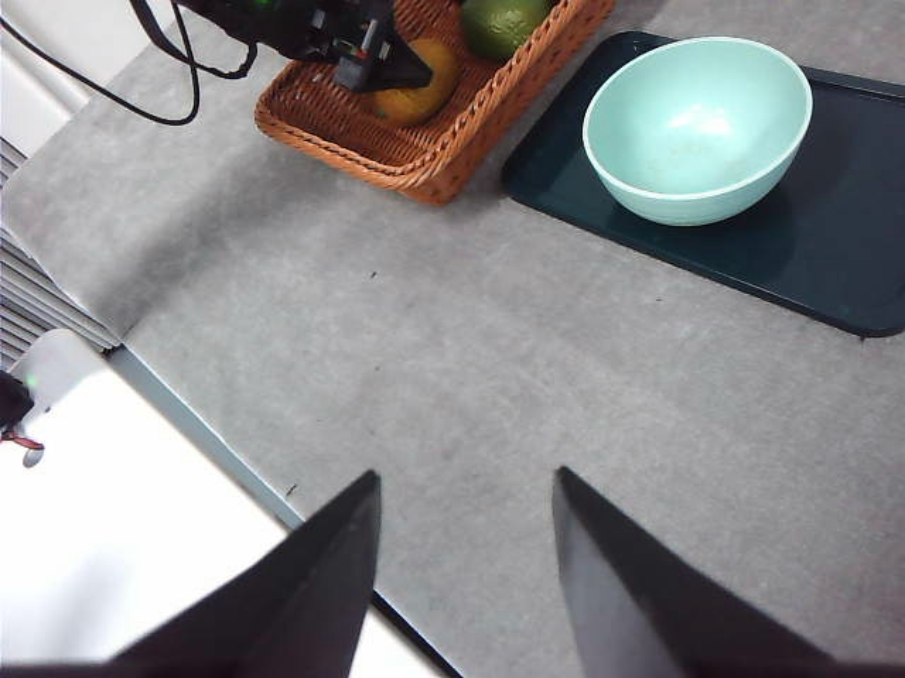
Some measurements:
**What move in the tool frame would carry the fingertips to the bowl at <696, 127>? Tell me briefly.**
Move 148 mm right, 49 mm up and 324 mm forward.

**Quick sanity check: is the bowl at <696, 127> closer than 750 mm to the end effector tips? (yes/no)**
yes

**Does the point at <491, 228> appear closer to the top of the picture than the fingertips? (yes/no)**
Yes.

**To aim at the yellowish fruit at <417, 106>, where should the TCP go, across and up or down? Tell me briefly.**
34 mm left and 61 mm up, then it's aligned.

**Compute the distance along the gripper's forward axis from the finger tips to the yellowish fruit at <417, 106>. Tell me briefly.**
393 mm more.

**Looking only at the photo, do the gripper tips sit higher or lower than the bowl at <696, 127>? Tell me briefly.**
The gripper tips are lower in the photo.

